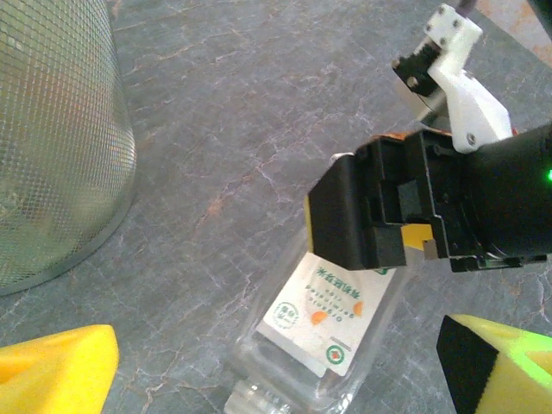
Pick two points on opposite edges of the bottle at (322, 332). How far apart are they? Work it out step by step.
Physical span ≈ 10.2 cm
Endpoints: (254, 302), (374, 355)
Span in pixels = √((374 - 254)² + (355 - 302)²) = 131 px
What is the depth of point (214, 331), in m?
0.255
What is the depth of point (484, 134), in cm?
16.7
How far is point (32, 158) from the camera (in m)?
0.170
